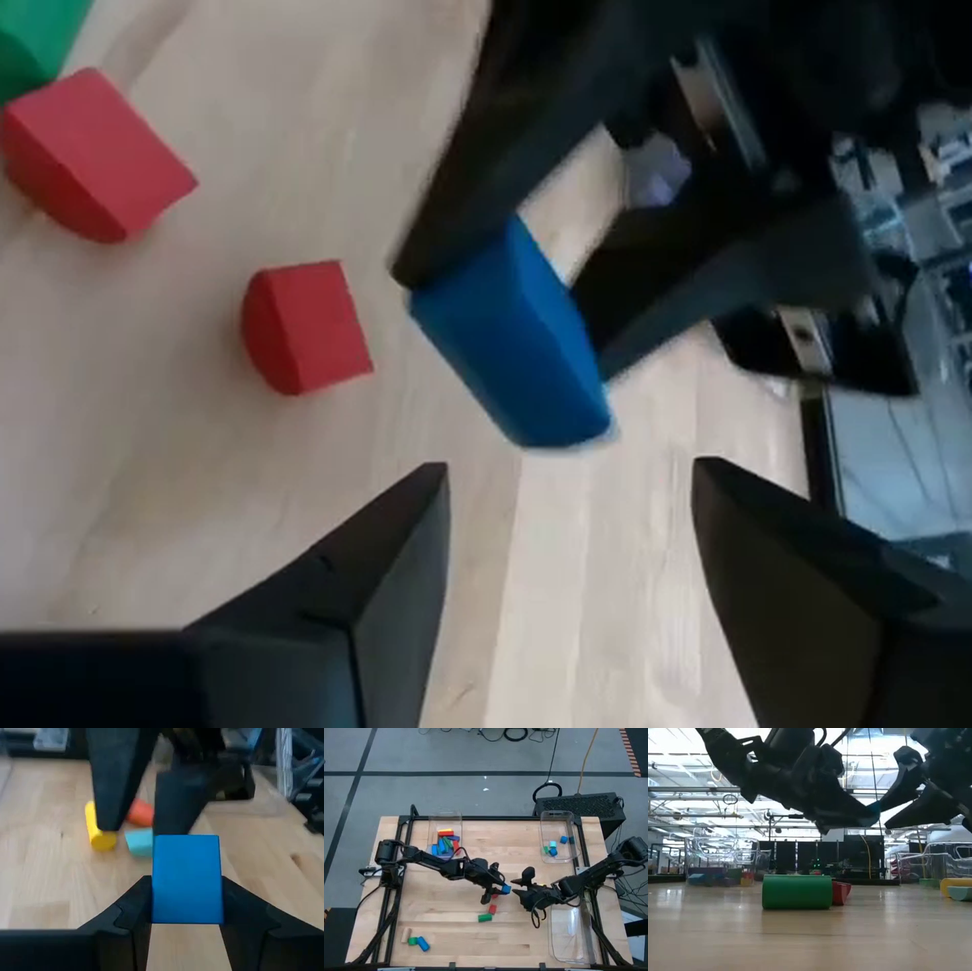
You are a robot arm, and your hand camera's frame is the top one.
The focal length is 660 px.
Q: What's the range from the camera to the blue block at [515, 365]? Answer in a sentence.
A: Looking through the camera, the blue block at [515, 365] is about 97 millimetres away.
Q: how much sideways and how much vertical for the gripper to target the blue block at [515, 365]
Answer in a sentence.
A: Centering the claw on the blue block at [515, 365] means moving it 9 millimetres left and 22 millimetres up.
